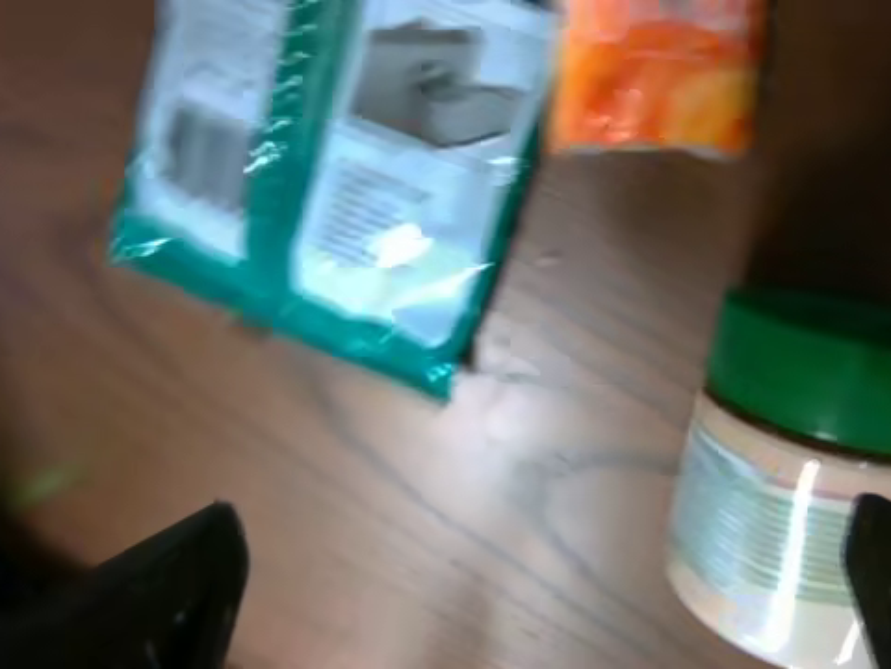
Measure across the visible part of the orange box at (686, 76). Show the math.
True span ≈ 5.0 cm
Endpoints: (560, 71), (759, 80)
Span in the image = sqrt((759 - 560)^2 + (80 - 71)^2) = 199 px
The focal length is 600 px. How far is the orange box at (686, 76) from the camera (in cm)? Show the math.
Depth = focal length * true span / span in the image = 600 * 5.0 / 199 = 15.1 cm
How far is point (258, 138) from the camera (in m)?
0.192
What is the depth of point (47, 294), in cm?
24.9
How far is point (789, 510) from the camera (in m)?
0.134
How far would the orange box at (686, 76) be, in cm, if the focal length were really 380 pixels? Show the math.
Depth = focal length * true span / span in the image = 380 * 5.0 / 199 = 9.5 cm
